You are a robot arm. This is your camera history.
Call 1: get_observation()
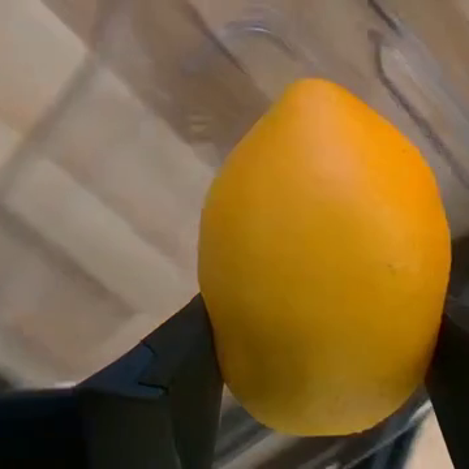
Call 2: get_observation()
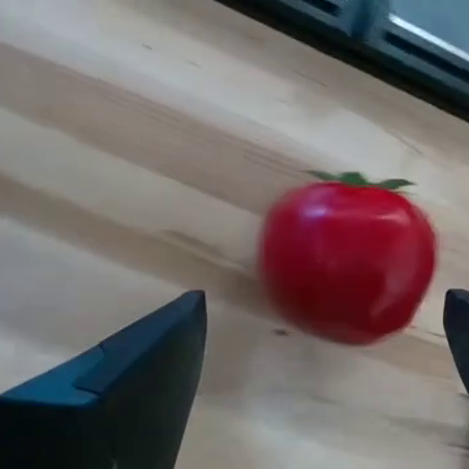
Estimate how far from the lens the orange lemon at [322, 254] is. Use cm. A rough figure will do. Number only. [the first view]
7
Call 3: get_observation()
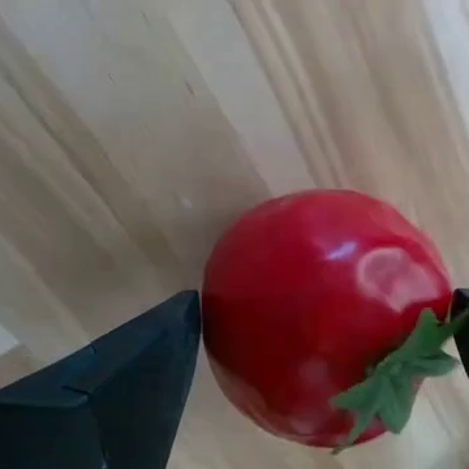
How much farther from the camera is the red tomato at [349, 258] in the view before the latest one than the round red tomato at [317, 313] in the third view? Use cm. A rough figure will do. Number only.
6
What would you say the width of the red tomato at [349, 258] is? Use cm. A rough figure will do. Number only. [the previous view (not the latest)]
7
